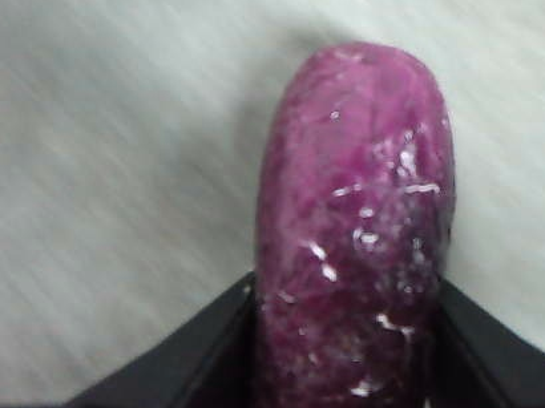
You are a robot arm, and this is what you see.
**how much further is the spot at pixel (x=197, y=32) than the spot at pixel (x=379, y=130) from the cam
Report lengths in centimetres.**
5.2 cm

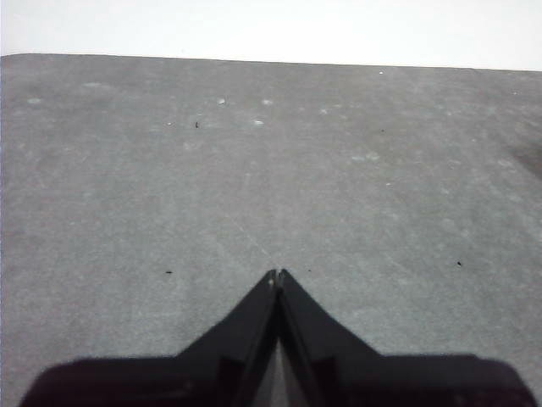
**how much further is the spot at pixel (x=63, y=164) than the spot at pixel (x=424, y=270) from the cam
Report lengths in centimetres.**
8.5 cm

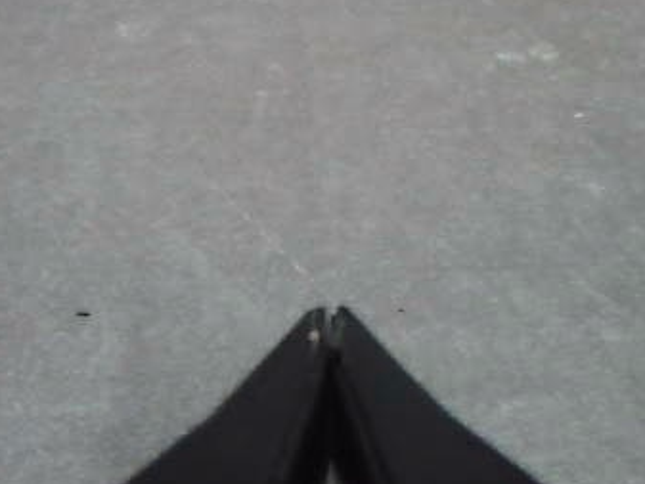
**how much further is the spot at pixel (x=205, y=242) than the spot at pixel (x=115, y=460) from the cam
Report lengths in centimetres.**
6.7 cm

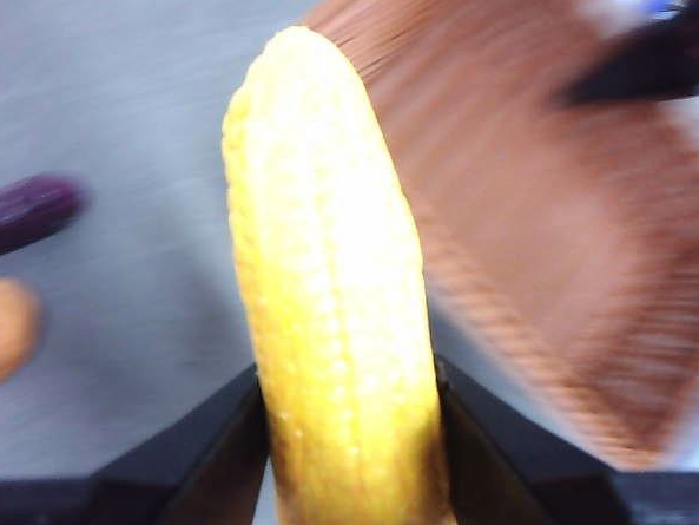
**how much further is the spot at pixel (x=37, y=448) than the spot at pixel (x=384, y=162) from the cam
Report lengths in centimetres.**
22.6 cm

